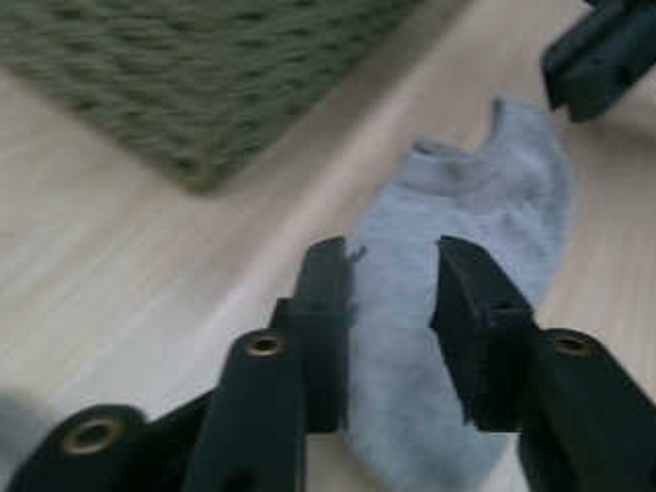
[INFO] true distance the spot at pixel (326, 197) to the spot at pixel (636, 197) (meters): 0.180
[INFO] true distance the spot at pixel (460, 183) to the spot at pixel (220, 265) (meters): 0.106
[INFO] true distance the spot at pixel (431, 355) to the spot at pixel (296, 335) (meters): 0.070
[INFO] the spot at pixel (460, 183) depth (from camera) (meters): 0.190
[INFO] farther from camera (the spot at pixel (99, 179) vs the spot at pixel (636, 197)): spot at pixel (636, 197)
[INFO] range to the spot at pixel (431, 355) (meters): 0.130
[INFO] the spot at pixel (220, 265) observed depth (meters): 0.157
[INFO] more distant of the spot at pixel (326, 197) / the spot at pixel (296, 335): spot at pixel (326, 197)
